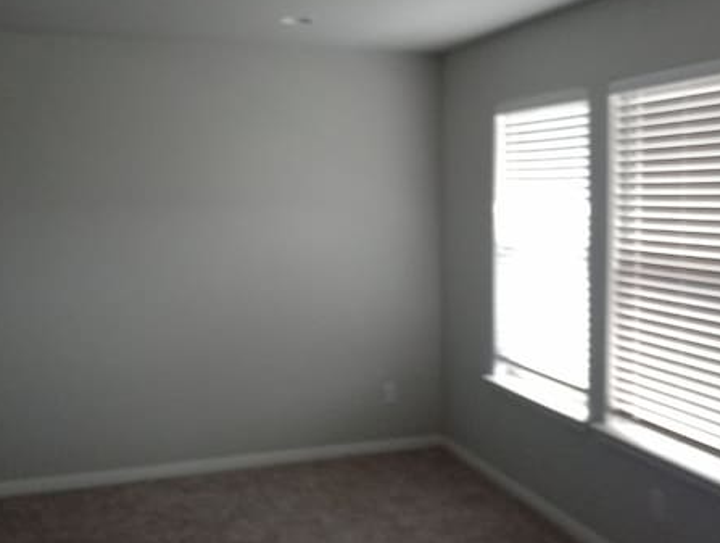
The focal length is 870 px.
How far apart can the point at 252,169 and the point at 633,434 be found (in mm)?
2588

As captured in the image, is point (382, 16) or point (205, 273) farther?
point (205, 273)

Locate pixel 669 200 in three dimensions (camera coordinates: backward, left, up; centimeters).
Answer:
(-337, -120, 28)

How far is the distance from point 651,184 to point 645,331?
1.96 ft

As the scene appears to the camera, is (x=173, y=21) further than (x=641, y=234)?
Yes

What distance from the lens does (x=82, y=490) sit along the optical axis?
4.80 m

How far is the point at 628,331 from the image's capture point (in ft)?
12.1

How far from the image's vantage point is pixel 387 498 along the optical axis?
15.2 feet

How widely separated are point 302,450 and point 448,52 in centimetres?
255

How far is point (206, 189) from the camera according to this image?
16.3 feet

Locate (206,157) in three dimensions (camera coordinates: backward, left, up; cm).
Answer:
(-495, 87, 65)

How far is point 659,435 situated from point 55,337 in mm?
3141

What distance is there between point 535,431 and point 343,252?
5.25 ft

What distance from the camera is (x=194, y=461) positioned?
16.6 feet

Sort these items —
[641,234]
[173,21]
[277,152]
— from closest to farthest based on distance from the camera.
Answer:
[641,234]
[173,21]
[277,152]

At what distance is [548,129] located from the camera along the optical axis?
4213 mm

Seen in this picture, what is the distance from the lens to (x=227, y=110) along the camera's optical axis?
4963 mm

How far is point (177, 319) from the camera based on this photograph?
16.3ft

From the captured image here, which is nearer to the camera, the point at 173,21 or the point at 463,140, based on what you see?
the point at 173,21

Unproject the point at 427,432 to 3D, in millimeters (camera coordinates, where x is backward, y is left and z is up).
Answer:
(-5550, -431, -1025)

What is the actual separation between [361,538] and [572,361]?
4.29ft

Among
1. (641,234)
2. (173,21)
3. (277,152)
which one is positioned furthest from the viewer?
(277,152)

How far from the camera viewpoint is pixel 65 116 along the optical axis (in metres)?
4.68
